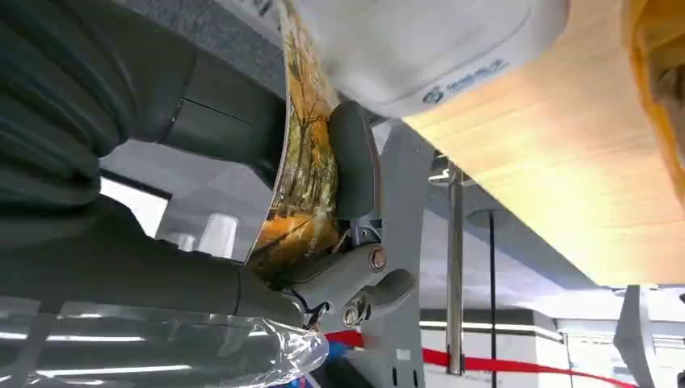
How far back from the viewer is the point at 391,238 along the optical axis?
1212 mm

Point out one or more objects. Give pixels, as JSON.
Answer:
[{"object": "white sensor", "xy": [421, 48]}, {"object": "card", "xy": [301, 154]}]

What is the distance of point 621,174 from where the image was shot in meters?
0.24

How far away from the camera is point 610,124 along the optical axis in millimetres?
198
